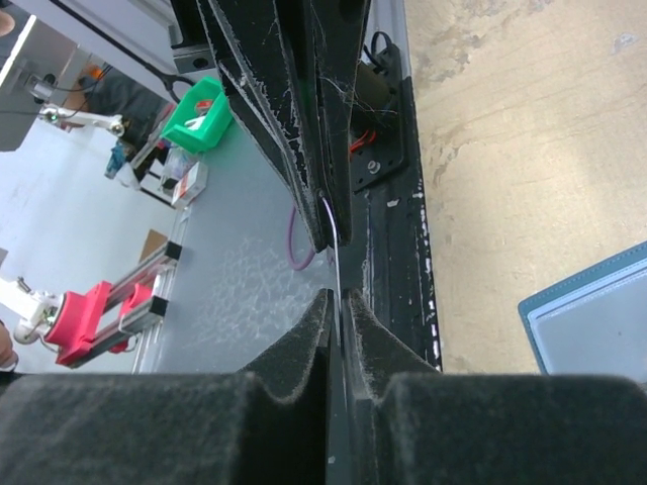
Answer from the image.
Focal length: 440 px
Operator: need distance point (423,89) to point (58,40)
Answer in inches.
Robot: 39.3 in
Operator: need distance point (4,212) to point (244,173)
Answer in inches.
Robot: 90.5 in
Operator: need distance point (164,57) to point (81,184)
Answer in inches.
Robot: 81.2 in
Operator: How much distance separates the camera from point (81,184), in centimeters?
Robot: 268.0 cm
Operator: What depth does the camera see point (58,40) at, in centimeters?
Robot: 106.3 cm
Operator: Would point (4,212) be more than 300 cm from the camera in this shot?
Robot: No
